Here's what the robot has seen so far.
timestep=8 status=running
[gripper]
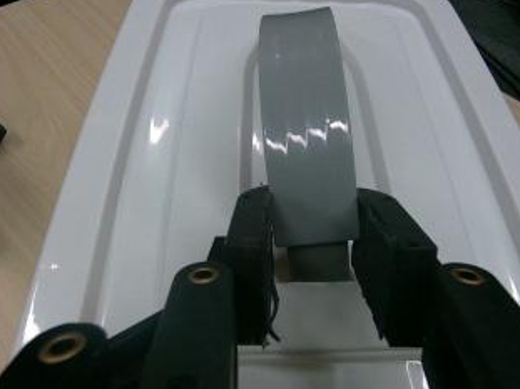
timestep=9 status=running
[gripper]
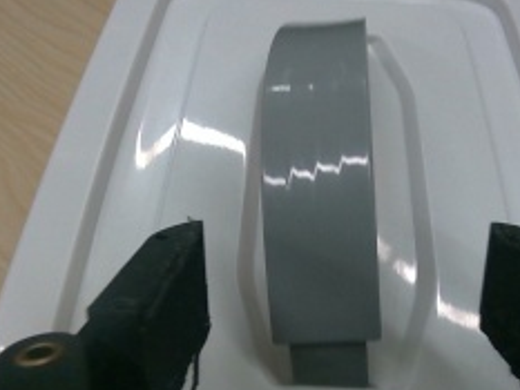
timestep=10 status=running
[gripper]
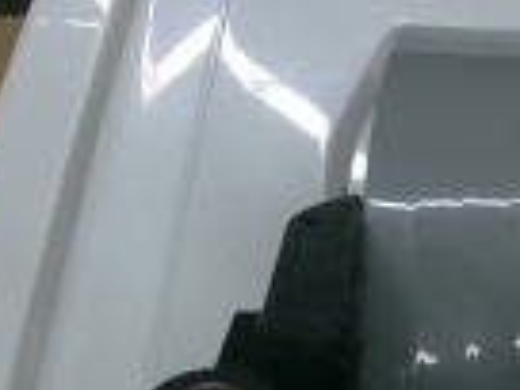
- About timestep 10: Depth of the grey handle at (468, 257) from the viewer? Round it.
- roughly 4 inches
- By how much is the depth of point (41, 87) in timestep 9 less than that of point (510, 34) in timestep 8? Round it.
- 42 inches
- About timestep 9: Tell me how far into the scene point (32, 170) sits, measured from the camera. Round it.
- roughly 13 inches
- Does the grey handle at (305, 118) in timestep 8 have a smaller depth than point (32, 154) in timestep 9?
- yes
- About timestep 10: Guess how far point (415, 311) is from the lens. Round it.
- roughly 4 inches
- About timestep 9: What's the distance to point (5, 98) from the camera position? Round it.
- roughly 14 inches
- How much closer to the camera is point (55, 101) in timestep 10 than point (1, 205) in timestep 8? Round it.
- 4 inches
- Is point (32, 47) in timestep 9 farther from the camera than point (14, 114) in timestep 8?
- yes
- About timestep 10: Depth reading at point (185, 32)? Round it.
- roughly 7 inches
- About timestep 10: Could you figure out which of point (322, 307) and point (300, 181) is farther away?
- point (300, 181)
